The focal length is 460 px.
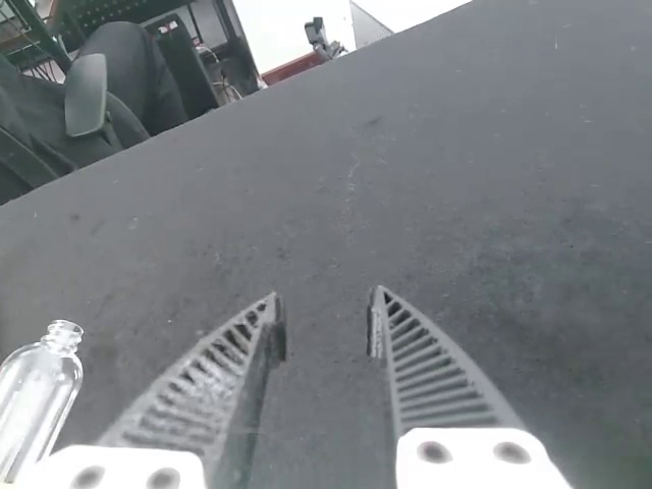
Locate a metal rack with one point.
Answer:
(30, 19)

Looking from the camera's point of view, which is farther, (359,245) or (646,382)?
(359,245)

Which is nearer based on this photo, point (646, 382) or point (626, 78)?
point (646, 382)

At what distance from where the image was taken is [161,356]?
261 mm

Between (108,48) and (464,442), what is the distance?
969 millimetres

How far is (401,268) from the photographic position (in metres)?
0.26

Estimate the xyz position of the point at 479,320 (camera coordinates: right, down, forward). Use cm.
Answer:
(7.9, 3.9, 22.8)

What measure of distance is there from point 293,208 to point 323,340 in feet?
0.33

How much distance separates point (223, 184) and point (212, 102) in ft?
3.25

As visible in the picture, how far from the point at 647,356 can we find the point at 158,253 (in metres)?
0.28

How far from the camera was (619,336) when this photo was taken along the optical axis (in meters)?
0.21

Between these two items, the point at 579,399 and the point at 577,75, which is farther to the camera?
the point at 577,75

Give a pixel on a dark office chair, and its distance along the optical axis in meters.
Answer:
[88,97], 0.681 meters

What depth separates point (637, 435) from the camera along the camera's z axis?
0.18 meters

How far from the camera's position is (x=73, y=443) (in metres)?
0.24

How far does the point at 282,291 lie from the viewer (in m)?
0.27

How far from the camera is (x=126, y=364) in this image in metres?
0.26

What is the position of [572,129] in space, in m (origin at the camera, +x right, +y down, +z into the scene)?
(0.157, -0.069, 0.289)

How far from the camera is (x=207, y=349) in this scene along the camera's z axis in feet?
0.37
